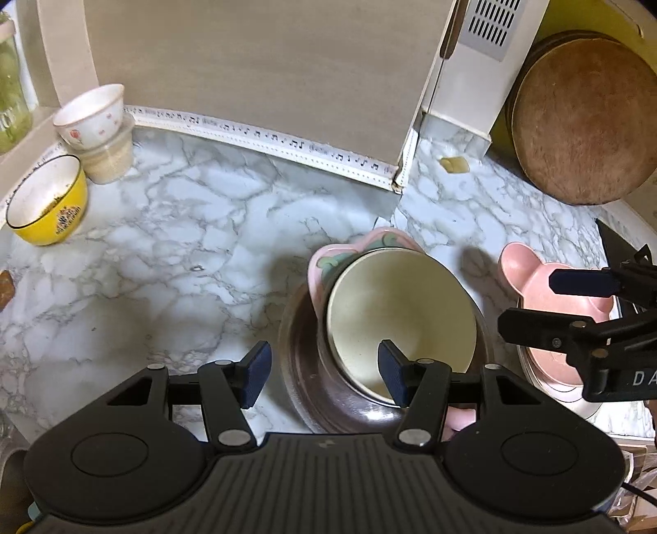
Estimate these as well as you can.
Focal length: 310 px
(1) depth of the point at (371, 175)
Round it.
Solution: 14in
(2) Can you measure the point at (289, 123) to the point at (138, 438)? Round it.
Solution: 14in
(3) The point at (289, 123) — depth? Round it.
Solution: 13in
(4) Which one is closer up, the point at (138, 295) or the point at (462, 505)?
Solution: The point at (462, 505)
